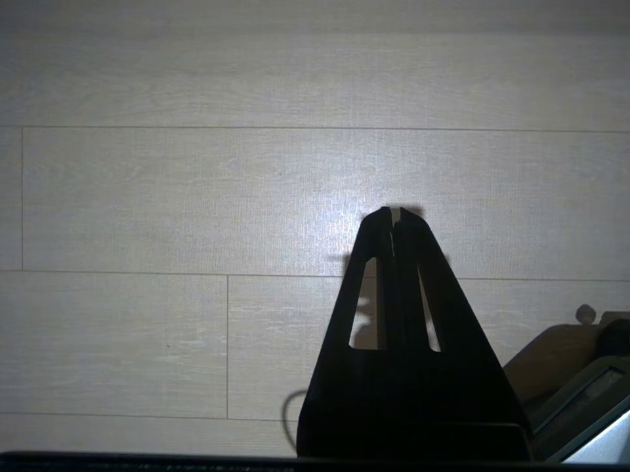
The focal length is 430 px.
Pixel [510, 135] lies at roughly 54.3 cm from the camera.
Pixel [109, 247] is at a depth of 60.7 cm.
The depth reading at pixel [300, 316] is 57.7 cm.
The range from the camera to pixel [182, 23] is 59.1 cm.
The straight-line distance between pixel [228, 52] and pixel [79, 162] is 25.1 cm.
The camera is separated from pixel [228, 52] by 58.4 cm.
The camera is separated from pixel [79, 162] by 61.1 cm.
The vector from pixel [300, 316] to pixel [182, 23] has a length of 42.4 cm.
